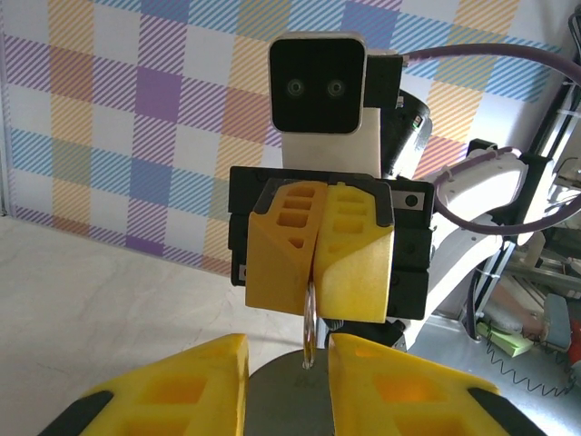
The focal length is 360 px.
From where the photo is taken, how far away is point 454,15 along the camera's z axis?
0.570 m

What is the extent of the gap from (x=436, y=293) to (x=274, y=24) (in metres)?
0.505

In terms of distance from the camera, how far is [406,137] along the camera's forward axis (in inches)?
9.28

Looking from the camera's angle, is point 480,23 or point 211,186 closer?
point 480,23

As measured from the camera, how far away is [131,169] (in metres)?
0.736

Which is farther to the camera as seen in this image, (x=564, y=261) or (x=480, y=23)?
(x=564, y=261)

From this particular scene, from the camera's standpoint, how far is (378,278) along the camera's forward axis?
0.111m

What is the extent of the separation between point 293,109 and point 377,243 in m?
0.084

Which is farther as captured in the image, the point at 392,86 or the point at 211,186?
the point at 211,186

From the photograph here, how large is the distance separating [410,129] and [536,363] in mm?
628

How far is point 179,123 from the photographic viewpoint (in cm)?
69.2

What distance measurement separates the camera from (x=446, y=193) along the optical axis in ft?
1.154

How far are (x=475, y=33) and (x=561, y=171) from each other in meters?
0.282

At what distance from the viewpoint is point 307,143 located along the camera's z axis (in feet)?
0.579

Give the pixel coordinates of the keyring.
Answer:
(310, 334)

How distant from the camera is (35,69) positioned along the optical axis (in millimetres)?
691

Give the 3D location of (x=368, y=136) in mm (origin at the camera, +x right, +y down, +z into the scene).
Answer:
(40, -40, 172)

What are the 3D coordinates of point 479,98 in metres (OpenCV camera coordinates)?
(0.333, -0.207, 0.605)
